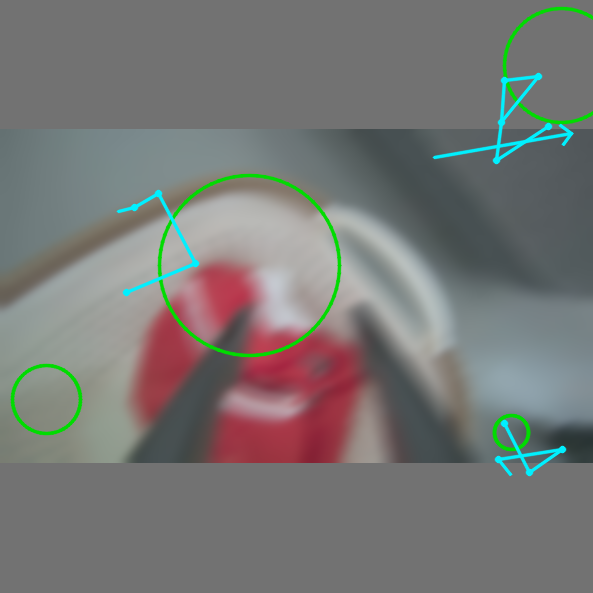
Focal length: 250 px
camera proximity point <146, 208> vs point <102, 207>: point <146, 208>
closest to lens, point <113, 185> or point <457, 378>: point <457, 378>
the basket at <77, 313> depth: 151 mm
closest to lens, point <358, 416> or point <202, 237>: point <202, 237>
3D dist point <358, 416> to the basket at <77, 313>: 222 mm
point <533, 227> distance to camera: 207 mm
